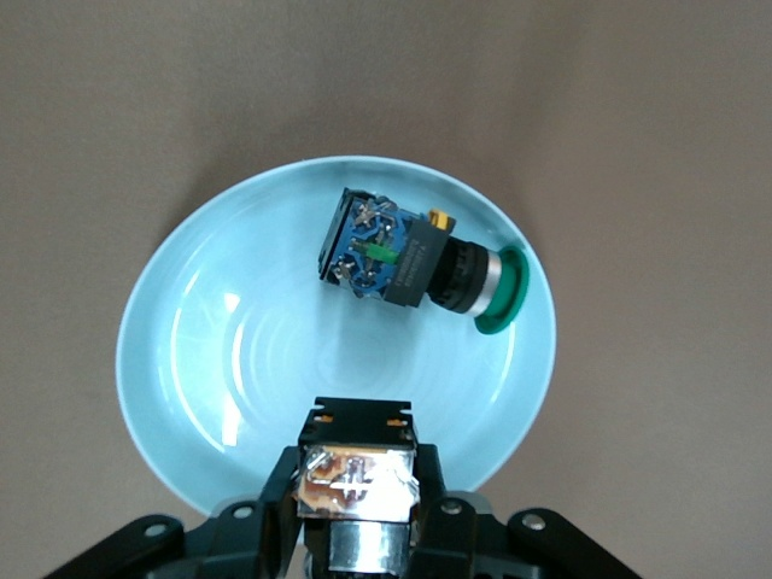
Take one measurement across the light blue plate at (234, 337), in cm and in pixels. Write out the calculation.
Physical size ≈ 17.6 cm
Edges: (118, 349), (553, 309)
Size in pixels = √((553 - 118)² + (349 - 309)²) = 437 px
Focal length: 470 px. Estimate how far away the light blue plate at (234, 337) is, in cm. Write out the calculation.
Distance from the camera = focal length · physical size / size in pixels = 470 · 17.6 / 437 = 18.9 cm
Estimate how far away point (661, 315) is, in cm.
24.1
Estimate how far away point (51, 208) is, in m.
0.169
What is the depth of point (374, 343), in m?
0.212
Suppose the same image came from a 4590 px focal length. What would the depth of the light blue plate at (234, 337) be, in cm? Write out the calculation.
Distance from the camera = focal length · physical size / size in pixels = 4590 · 17.6 / 437 = 184.9 cm
